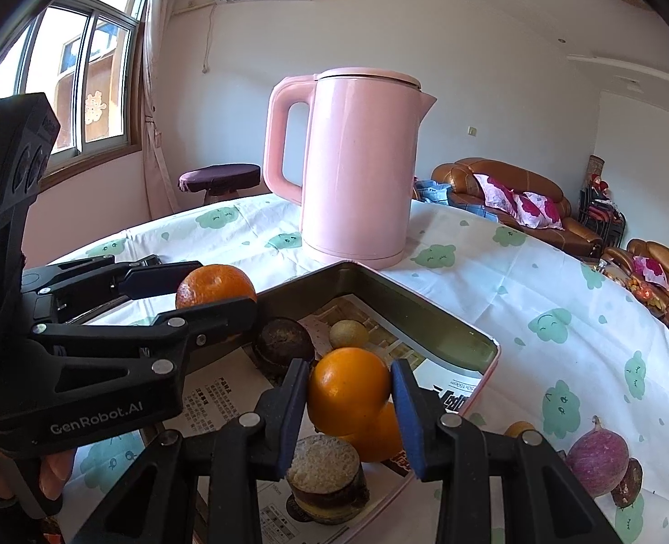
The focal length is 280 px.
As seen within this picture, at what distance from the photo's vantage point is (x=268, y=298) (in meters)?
0.196

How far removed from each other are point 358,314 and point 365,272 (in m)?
0.038

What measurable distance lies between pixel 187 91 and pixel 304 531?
262.7 cm

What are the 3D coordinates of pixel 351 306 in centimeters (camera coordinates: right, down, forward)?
(1.5, 3.1, 24.9)

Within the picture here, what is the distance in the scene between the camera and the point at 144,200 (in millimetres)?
1745

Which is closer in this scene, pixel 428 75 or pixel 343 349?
pixel 343 349

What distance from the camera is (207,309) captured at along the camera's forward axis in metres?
0.111

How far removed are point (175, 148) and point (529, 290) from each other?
256.8 centimetres

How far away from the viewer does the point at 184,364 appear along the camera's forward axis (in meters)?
0.084

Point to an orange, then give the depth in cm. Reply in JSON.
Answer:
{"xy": [348, 390], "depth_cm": 10.1}

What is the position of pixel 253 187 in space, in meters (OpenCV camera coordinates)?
(-0.583, -0.610, 1.886)

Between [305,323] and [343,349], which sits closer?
[343,349]

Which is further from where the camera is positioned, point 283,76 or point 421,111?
point 283,76

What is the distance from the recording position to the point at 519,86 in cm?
208.4

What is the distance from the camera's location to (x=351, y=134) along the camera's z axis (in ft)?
0.878

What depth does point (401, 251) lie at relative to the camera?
346 millimetres

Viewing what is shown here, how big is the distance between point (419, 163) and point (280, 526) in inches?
108.33

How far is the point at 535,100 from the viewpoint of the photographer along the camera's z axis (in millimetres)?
2166
